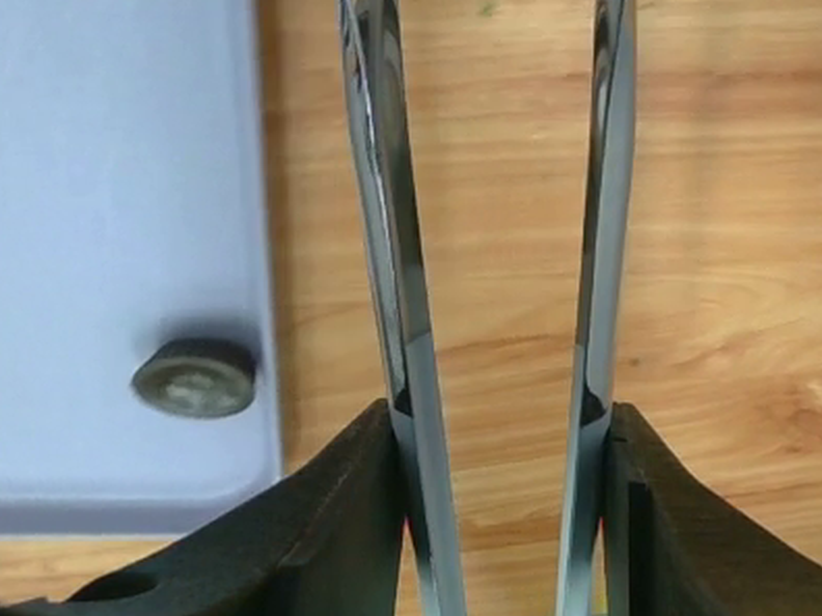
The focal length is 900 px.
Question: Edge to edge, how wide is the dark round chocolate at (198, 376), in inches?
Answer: 1.0 in

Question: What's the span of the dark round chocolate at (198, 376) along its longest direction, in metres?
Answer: 0.037 m

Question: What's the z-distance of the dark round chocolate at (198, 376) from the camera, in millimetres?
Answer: 272 mm

